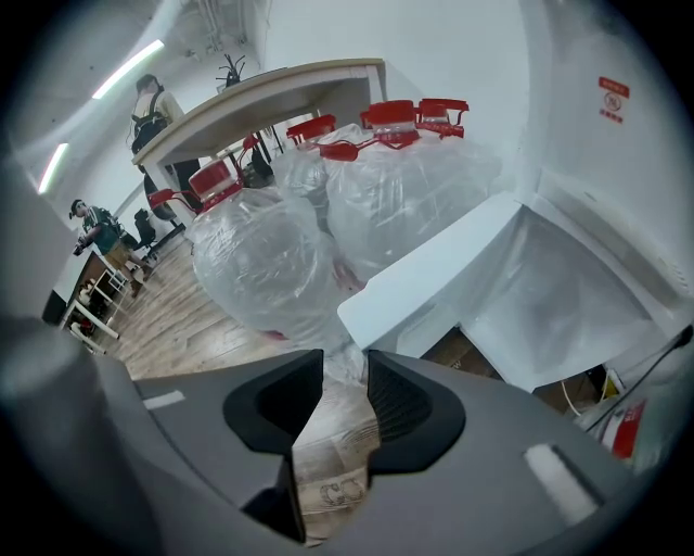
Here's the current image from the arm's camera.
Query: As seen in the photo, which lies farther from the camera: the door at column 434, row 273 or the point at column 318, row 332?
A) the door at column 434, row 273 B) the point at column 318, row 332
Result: B)
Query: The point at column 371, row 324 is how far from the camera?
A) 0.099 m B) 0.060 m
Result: A)
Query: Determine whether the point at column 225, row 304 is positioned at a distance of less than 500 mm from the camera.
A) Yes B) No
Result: A)
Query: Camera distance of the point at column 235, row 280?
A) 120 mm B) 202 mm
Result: B)
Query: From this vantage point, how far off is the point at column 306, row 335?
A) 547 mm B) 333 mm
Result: B)
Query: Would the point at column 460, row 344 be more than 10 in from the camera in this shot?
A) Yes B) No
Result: A)
